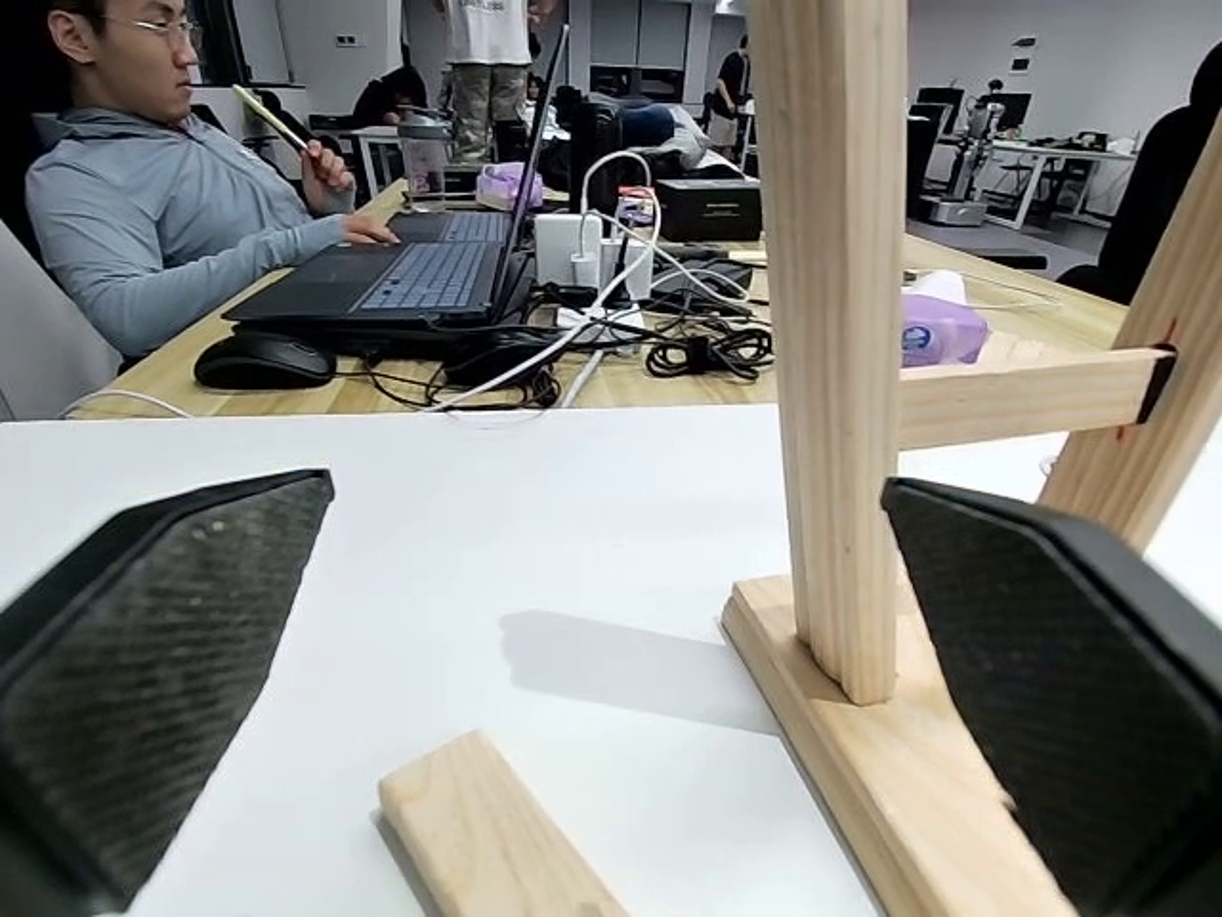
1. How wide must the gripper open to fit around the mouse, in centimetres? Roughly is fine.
5 cm.
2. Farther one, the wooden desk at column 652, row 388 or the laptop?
The laptop.
